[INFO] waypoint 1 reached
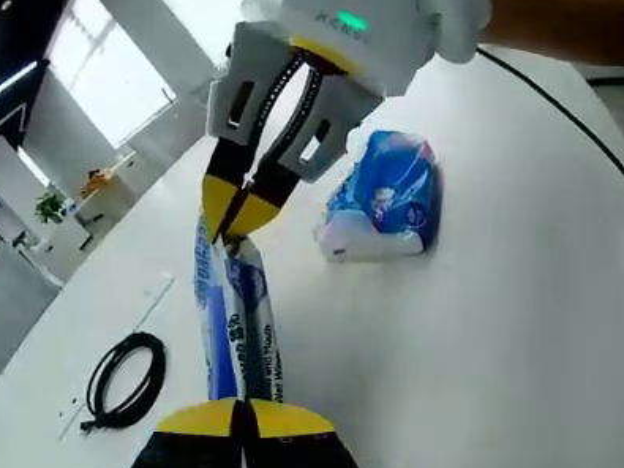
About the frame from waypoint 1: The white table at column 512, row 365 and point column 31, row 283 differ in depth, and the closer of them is the white table at column 512, row 365.
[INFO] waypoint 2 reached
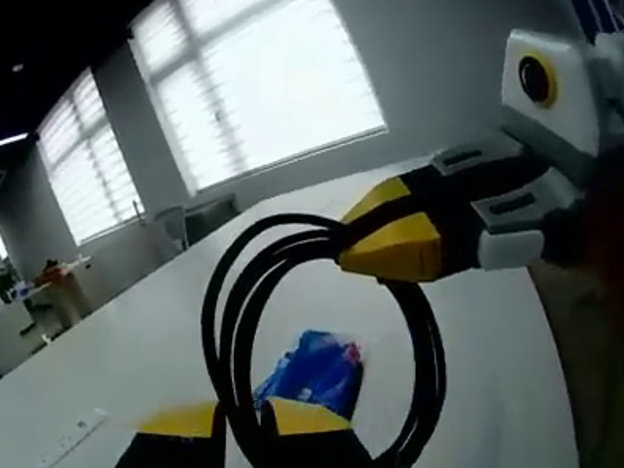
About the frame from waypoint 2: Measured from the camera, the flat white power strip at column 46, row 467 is 0.262 meters away.
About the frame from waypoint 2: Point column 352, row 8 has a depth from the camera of 1.753 meters.
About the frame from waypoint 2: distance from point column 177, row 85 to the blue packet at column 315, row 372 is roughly 2.720 meters
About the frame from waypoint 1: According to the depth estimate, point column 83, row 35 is 2.615 meters from the camera.
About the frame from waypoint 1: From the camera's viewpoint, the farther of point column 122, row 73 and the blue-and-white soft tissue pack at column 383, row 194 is point column 122, row 73.
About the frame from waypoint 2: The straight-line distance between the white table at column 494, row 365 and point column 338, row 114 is 2.032 meters.
